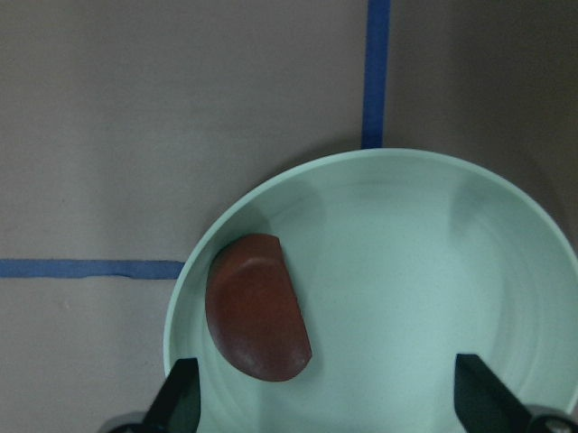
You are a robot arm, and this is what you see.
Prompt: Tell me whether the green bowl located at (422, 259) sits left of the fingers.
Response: Nope.

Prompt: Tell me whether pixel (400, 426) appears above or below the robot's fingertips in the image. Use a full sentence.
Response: In the image, pixel (400, 426) is below the robot's fingertips.

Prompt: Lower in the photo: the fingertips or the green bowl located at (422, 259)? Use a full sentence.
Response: The fingertips are lower in the photo.

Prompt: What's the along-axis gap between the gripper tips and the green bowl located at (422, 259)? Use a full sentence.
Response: Along the gripper's pointing direction, the green bowl located at (422, 259) lies ahead of the fingertips by 49 mm.

